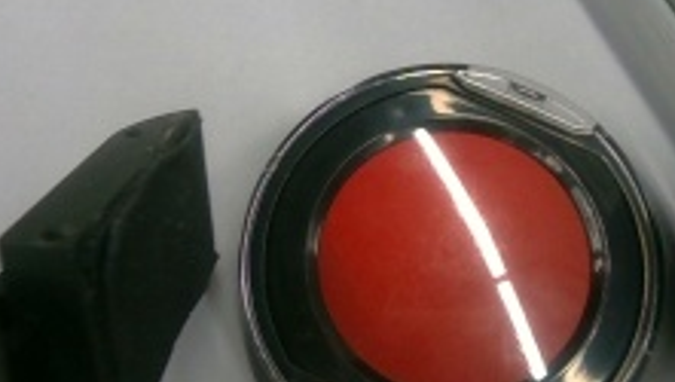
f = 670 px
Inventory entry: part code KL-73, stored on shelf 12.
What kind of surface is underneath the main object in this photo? The main object is resting on a plain, pale grey surface.
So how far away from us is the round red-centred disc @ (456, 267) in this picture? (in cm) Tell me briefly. Approximately 8.9 cm.
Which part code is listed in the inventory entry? KL-73
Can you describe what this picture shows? A round, glossy object with a dark rim and a red centre lies on a pale grey surface, with a black gripper finger at the left.
